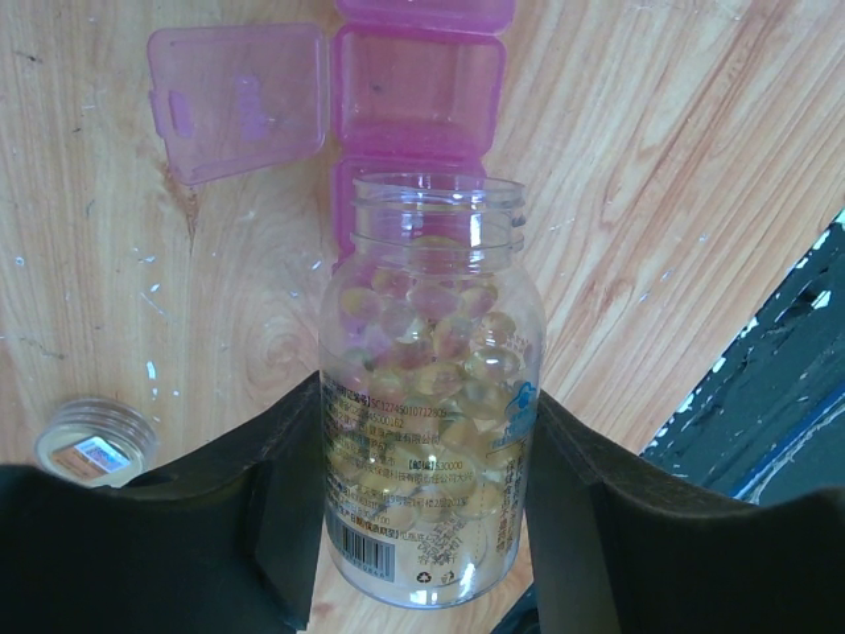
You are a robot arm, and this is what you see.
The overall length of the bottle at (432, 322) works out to 95 mm.
